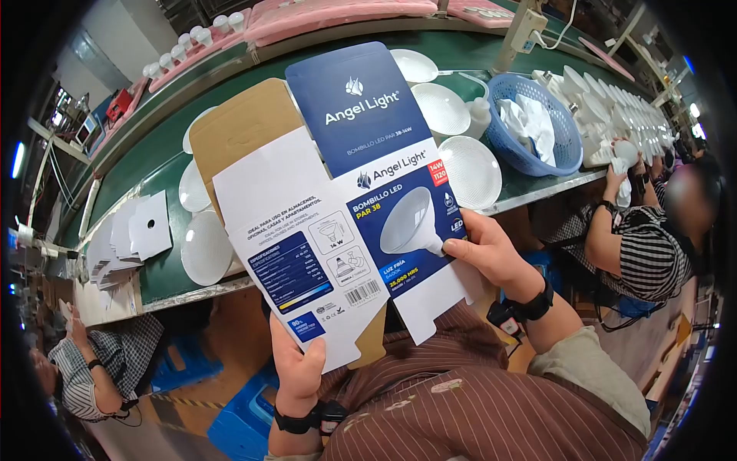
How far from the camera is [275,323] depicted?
23.1 cm

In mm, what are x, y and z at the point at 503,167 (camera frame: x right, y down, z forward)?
(299, -156, 450)

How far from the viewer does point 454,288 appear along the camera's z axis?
275 mm

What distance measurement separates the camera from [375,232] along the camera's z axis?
23.6 cm

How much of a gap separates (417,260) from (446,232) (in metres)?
0.048

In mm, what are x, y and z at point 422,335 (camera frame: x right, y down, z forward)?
(65, 121, 269)

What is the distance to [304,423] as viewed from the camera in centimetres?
24.8

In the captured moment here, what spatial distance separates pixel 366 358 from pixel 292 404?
11.3 cm

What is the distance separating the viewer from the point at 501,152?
439 millimetres

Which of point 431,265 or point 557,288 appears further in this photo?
point 557,288

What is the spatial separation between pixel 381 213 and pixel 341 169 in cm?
5.9

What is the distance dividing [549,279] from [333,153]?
3.051 ft

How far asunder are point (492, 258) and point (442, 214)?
0.253ft

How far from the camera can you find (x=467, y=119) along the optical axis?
35.2cm

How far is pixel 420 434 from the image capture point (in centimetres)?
16.4

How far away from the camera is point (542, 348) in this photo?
10.56 inches

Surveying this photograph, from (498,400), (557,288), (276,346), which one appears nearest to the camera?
(498,400)

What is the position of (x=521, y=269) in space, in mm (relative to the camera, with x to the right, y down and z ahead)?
(187, 39, 245)

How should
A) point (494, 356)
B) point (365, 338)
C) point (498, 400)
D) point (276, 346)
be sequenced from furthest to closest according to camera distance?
point (494, 356), point (365, 338), point (276, 346), point (498, 400)

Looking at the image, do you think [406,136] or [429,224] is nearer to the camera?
[406,136]

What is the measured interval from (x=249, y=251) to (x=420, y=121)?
0.225m

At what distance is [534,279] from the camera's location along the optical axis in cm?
25.0
